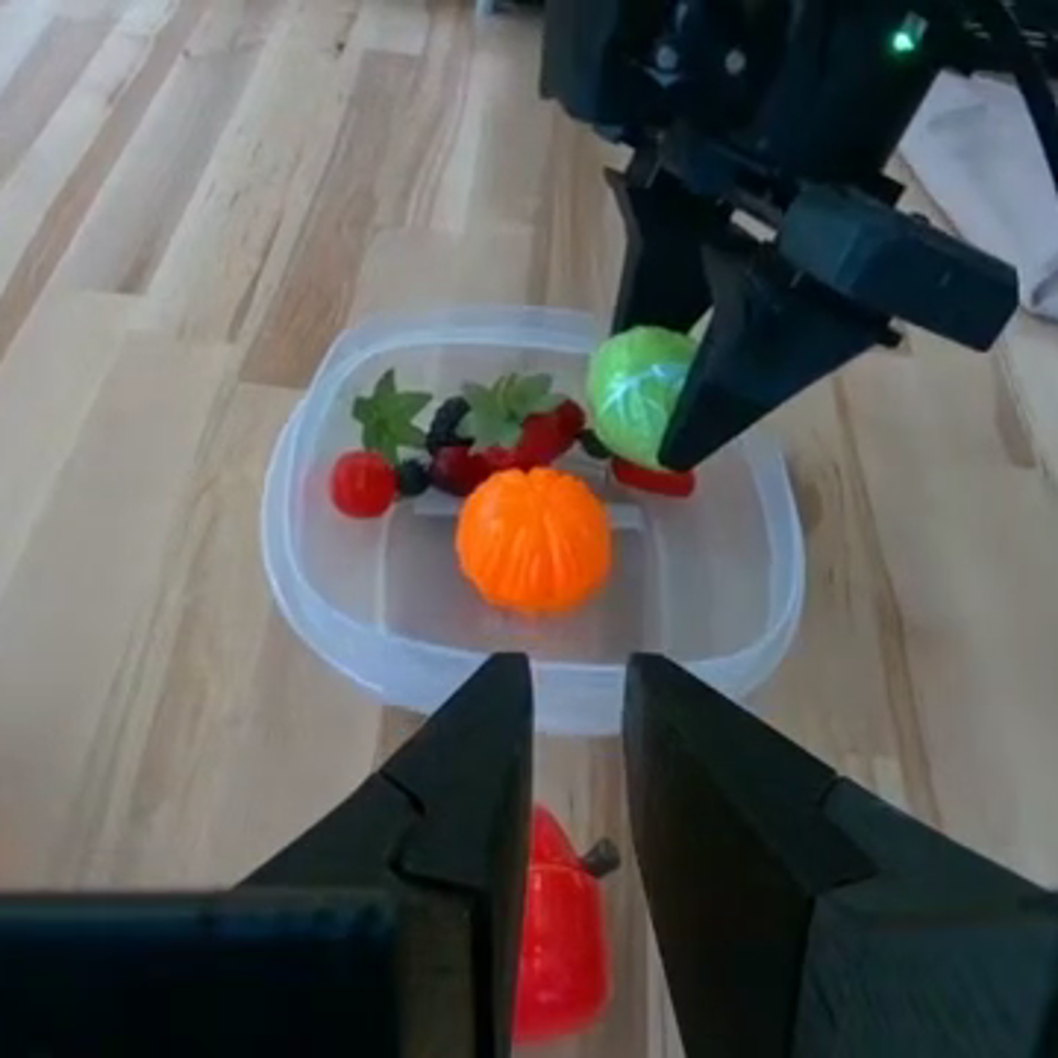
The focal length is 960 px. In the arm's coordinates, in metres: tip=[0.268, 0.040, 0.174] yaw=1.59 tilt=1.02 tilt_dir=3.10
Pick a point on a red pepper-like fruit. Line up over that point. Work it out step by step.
Red pepper-like fruit: pixel (562, 936)
Spot straight below the gripper: (478, 1043)
Offset right in the image ~ 0.018 m
Offset up in the image ~ 0.018 m
Image right, in the arm's axes = (cos(yaw), sin(yaw)) = (cos(1.59), sin(1.59)) = (-0.019, 1.000)
Image up, in the arm's axes = (-sin(yaw), cos(yaw)) = (-1.000, -0.019)
Move = offset right * image right + offset up * image up = 0.018 * (-0.019, 1.000) + 0.018 * (-1.000, -0.019) = (-0.018, 0.018) m
Goal = tip + move = (0.268, 0.040) + (-0.018, 0.018) = (0.250, 0.058) m
Length of the move = sqrt((-0.018)**2 + 0.018**2) = 0.025 m
Lined up before moving (within 0.02 m)? 0.025 >= 0.02, so no
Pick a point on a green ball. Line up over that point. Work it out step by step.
Green ball: pixel (639, 362)
Spot straight below the gripper: (478, 1043)
Offset right in the image ~ 0.044 m
Offset up in the image ~ 0.189 m
Image right, in the arm's axes = (cos(yaw), sin(yaw)) = (cos(1.59), sin(1.59)) = (-0.019, 1.000)
Image up, in the arm's axes = (-sin(yaw), cos(yaw)) = (-1.000, -0.019)
Move = offset right * image right + offset up * image up = 0.044 * (-0.019, 1.000) + 0.189 * (-1.000, -0.019) = (-0.190, 0.040) m
Goal = tip + move = (0.268, 0.040) + (-0.190, 0.040) = (0.078, 0.080) m
Length of the move = sqrt((-0.190)**2 + 0.040**2) = 0.194 m
Lined up before moving (within 0.02 m)? 0.194 >= 0.02, so no
